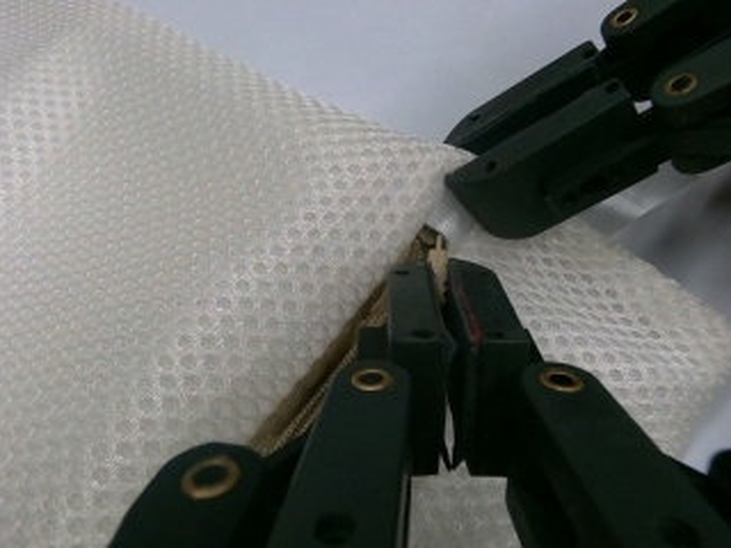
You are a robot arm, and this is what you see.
- depth order the point at (124, 464) vs the point at (636, 206) - farther: point at (636, 206)
- nearer to lens (the point at (229, 501) / the point at (259, 69)): point at (229, 501)
- the point at (551, 375)-the point at (702, 87) closer to camera: point at (551, 375)
